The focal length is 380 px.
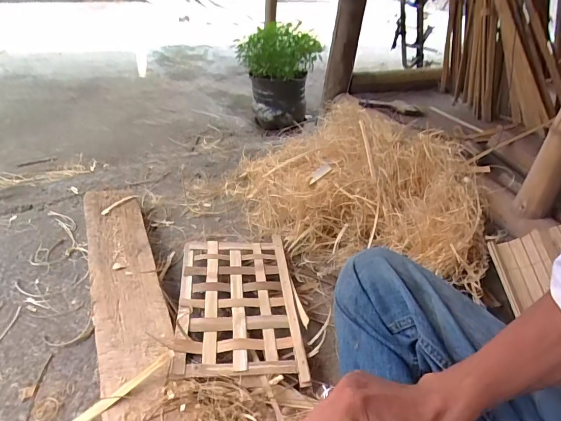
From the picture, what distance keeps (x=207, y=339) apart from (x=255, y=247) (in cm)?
27.9

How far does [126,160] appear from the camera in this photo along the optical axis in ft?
4.352

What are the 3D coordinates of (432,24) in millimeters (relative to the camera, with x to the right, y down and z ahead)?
(568, -696, 1432)

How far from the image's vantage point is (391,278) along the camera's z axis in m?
0.481

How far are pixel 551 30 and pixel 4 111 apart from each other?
1972 mm

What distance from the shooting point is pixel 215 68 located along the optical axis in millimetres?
2480

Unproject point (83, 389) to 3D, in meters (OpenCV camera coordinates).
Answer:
(-0.322, 0.292, 0.626)

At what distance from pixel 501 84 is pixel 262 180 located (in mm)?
860

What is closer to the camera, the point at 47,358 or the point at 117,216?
the point at 47,358

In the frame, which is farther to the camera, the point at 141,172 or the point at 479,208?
the point at 141,172

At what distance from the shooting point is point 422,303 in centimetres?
47.5

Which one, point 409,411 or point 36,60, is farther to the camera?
point 36,60

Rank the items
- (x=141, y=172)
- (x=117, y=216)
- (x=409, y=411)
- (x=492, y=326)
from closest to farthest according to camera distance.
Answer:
(x=409, y=411) < (x=492, y=326) < (x=117, y=216) < (x=141, y=172)

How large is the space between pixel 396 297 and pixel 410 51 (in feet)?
4.402

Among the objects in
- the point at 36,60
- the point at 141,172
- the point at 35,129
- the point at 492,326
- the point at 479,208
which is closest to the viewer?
the point at 492,326

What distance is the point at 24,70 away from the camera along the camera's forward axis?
200.9 cm

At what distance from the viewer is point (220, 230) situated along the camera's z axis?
98.1 cm

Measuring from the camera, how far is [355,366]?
48.6 centimetres

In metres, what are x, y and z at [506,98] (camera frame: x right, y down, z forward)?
(0.732, -0.361, 1.242)

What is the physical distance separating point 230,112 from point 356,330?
1.454 metres

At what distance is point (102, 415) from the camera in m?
0.545

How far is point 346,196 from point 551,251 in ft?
1.325

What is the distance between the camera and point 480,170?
872mm
